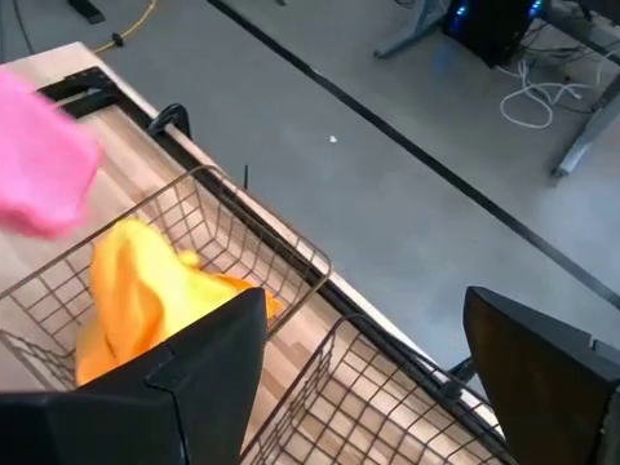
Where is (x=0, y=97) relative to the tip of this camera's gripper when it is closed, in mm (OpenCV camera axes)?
(-253, -122, 225)

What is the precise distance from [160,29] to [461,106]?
68.09 inches

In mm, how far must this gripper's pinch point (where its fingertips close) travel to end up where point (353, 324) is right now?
487

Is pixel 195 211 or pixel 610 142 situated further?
pixel 610 142

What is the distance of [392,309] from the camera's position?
1570 millimetres

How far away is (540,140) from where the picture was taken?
2272 millimetres

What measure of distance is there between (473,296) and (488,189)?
2.09 meters

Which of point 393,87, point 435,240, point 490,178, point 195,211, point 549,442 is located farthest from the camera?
point 393,87

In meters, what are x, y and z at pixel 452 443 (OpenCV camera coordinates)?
(0.176, 0.260, 0.508)

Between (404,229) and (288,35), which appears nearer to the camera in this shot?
(404,229)

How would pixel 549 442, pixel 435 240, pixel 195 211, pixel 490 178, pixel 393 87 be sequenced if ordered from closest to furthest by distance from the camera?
pixel 549 442 → pixel 195 211 → pixel 435 240 → pixel 490 178 → pixel 393 87

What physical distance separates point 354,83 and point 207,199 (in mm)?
1870

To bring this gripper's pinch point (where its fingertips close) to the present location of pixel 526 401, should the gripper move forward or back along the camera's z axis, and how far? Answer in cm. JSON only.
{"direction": "back", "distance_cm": 3.2}

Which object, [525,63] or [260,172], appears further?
[525,63]

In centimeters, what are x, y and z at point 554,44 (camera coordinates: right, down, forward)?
(163.4, -125.6, 270.3)

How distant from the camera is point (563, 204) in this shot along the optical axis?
6.624ft

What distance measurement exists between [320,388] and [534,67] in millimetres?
2796

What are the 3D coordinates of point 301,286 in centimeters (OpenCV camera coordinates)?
(-1.1, 7.6, 60.2)

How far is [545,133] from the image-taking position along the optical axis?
7.594 ft

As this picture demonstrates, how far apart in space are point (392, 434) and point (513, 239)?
1.58m

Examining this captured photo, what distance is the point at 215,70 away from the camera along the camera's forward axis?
221.4 cm

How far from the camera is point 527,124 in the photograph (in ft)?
7.67

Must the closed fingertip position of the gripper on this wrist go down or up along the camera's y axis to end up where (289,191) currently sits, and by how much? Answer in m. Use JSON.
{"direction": "up", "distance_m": 0.193}

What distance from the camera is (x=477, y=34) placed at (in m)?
2.59

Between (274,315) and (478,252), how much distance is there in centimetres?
143.4

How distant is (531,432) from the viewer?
0.07 m

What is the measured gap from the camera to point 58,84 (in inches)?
29.22
